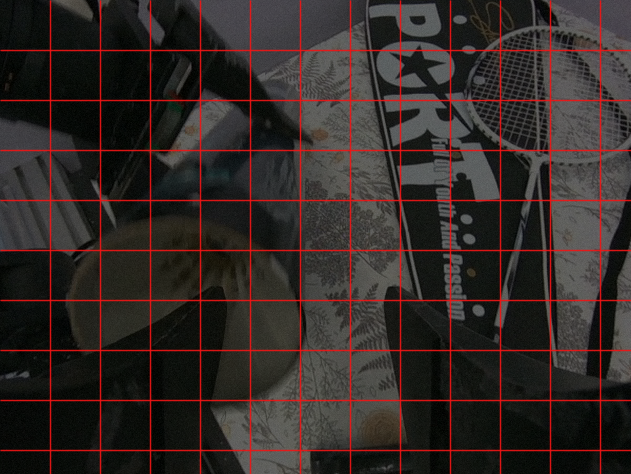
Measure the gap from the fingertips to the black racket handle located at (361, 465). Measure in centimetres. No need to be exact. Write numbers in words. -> twenty-three centimetres
